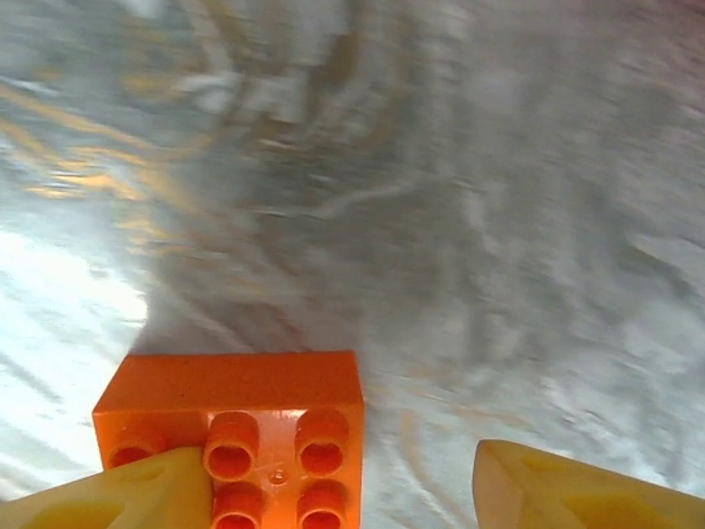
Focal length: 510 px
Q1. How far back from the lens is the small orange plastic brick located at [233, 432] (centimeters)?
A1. 8.7 centimeters

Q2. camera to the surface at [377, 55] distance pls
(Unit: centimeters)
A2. 8.8 centimeters

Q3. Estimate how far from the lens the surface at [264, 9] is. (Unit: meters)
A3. 0.084 meters

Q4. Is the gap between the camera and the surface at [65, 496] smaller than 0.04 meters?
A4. No

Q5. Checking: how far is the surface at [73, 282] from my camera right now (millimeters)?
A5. 97 millimeters

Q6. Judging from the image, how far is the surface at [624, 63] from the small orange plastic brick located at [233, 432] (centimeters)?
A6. 9.5 centimeters

